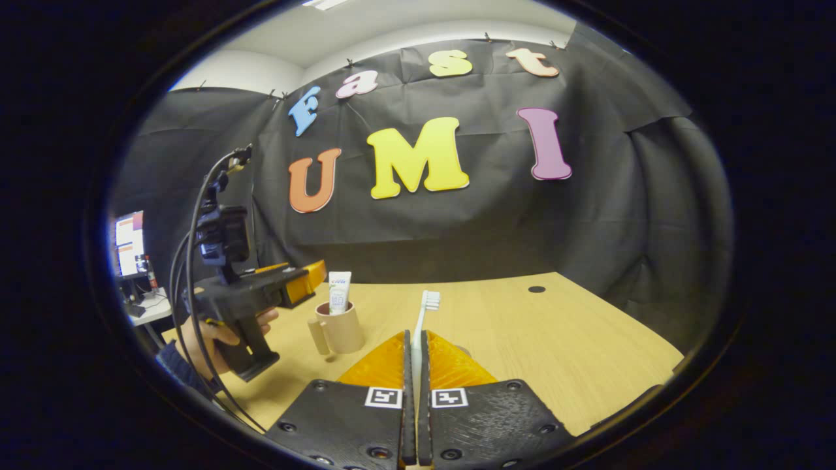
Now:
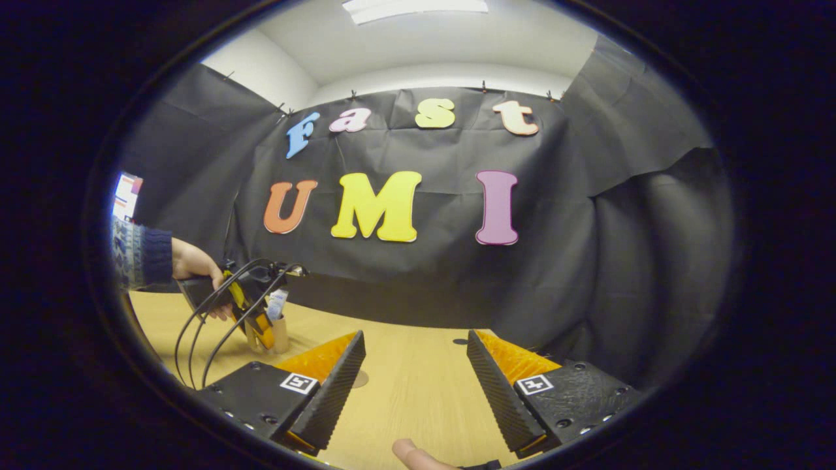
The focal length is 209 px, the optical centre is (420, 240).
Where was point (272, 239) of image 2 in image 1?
[306, 220]
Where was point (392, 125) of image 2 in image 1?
[407, 79]
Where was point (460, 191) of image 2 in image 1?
[504, 130]
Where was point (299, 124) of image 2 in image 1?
[299, 101]
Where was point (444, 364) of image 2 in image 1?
[535, 317]
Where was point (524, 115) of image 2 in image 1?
[539, 59]
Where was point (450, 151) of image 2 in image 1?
[480, 94]
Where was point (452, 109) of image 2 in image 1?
[465, 58]
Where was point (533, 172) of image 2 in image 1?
[568, 109]
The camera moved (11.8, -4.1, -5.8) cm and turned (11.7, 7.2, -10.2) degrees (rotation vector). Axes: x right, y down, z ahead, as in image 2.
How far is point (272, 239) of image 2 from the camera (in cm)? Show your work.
Match in image 1: (306, 220)
Lens distortion: too large to triangulate
Estimated depth ~ 84.4 cm
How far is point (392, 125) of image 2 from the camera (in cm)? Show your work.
Match in image 1: (407, 79)
Lens distortion: too large to triangulate
Estimated depth ~ 89.9 cm
